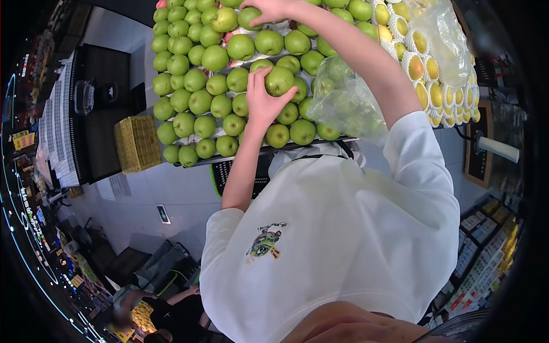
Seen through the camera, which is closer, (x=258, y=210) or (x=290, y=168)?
(x=258, y=210)

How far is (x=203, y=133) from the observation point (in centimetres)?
54.3

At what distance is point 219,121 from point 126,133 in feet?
4.88

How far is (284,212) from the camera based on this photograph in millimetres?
310

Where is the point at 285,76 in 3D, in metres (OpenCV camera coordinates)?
(0.045, -0.194, 0.370)

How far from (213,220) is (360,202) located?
1.065ft

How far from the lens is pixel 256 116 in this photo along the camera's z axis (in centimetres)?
38.8

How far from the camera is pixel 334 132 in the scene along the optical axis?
0.49 meters

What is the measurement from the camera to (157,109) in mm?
530

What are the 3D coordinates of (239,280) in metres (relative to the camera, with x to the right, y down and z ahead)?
(-0.038, 0.175, 0.215)

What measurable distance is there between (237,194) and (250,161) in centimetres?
9.1

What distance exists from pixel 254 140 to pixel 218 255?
10.29 inches

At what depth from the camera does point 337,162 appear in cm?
40.8

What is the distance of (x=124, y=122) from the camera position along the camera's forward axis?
133.8 centimetres

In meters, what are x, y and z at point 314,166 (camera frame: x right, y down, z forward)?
(0.119, 0.012, 0.415)

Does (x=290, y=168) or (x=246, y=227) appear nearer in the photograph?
(x=246, y=227)

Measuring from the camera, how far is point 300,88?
1.494 ft

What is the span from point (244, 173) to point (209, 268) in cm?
24.2

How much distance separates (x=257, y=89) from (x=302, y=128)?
0.646 feet

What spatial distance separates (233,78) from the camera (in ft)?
1.56
